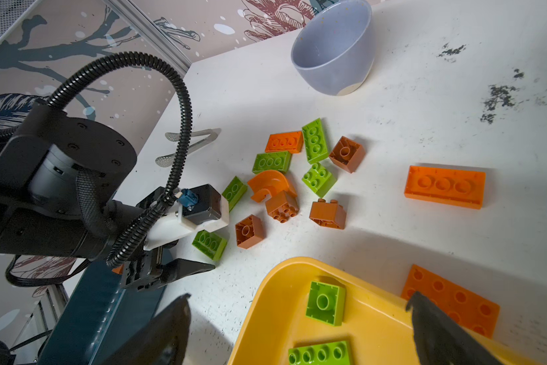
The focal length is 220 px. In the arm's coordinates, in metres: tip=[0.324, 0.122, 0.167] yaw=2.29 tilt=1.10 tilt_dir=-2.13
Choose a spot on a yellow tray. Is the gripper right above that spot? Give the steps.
Yellow tray: pixel (376, 329)
Where the gripper would land: (379, 317)
Gap right in the picture ≈ -0.004 m
Gap up in the picture ≈ -0.009 m
Picture right, in the arm's axes = (cos(yaw), sin(yaw)) = (cos(2.29), sin(2.29)) = (-0.659, 0.752)
Picture up, in the arm's axes = (-sin(yaw), cos(yaw)) = (-0.752, -0.659)
Move = gap right × picture right + gap up × picture up = -0.004 × (-0.659, 0.752) + (-0.009) × (-0.752, -0.659) = (0.009, 0.003) m
Target = tip + move = (0.324, 0.122) + (0.009, 0.003) = (0.333, 0.125) m
Length of the move = √(0.009² + 0.003²) = 0.009 m
Lined up (within 0.02 m)? 0.009 < 0.02, so yes
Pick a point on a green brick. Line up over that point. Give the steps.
Green brick: pixel (325, 304)
Where the gripper would land: (379, 317)
Gap right in the picture ≈ -0.046 m
Gap up in the picture ≈ 0.011 m
Picture right, in the arm's axes = (cos(yaw), sin(yaw)) = (cos(2.29), sin(2.29)) = (-0.659, 0.752)
Picture up, in the arm's axes = (-sin(yaw), cos(yaw)) = (-0.752, -0.659)
Move = gap right × picture right + gap up × picture up = -0.046 × (-0.659, 0.752) + 0.011 × (-0.752, -0.659) = (0.022, -0.042) m
Target = tip + move = (0.324, 0.122) + (0.022, -0.042) = (0.346, 0.080) m
Length of the move = √(0.022² + (-0.042)²) = 0.047 m
Already lined up (within 0.02 m)? 0.047 ≥ 0.02, so no
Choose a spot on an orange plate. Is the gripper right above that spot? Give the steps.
Orange plate: pixel (442, 185)
Where the gripper would land: (379, 317)
Gap right in the picture ≈ 0.083 m
Gap up in the picture ≈ 0.102 m
Picture right, in the arm's axes = (cos(yaw), sin(yaw)) = (cos(2.29), sin(2.29)) = (-0.659, 0.752)
Picture up, in the arm's axes = (-sin(yaw), cos(yaw)) = (-0.752, -0.659)
Move = gap right × picture right + gap up × picture up = 0.083 × (-0.659, 0.752) + 0.102 × (-0.752, -0.659) = (-0.131, -0.005) m
Target = tip + move = (0.324, 0.122) + (-0.131, -0.005) = (0.193, 0.117) m
Length of the move = √((-0.131)² + (-0.005)²) = 0.131 m
Lined up (within 0.02 m)? 0.131 ≥ 0.02, so no
